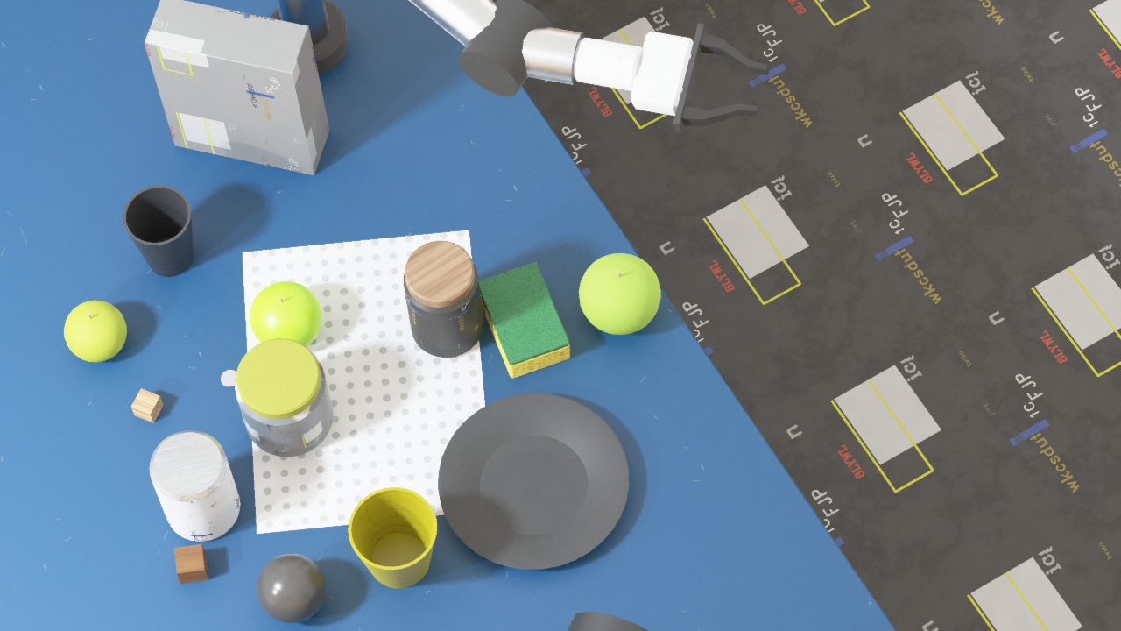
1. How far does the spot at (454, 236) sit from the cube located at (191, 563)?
It's about 0.45 m.
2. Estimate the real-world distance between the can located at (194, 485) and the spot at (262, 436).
approx 0.11 m
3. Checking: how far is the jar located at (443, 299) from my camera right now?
2.83 m, roughly.
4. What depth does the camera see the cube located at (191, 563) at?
Approximately 2.82 m.
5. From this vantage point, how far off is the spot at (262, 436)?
2.86 m or so.
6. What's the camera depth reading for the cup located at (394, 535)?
The cup located at (394, 535) sits about 2.85 m away.
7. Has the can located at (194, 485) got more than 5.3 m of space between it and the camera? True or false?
false
